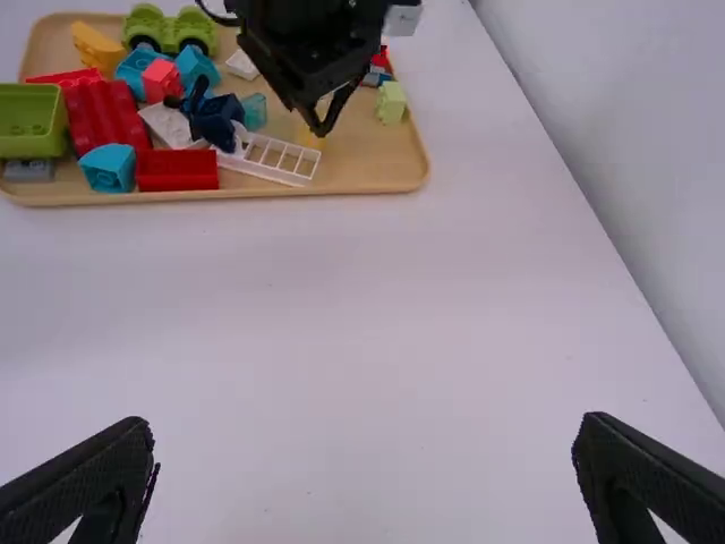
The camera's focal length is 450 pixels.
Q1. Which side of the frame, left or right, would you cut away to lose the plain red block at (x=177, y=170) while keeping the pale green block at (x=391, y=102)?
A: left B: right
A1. A

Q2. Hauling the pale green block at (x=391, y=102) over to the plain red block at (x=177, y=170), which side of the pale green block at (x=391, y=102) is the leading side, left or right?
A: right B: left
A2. B

